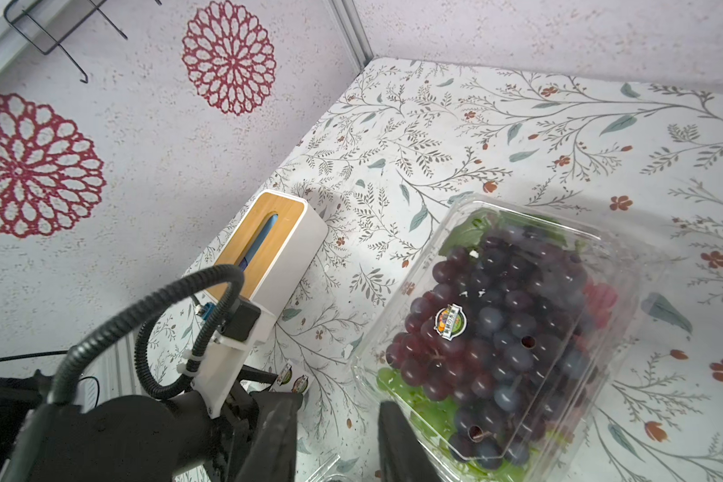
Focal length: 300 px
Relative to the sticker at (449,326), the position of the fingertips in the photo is lower.
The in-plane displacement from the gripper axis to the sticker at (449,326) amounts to 3.2 inches to the right and 2.2 inches down.
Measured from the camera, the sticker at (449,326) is 8.6 inches away.
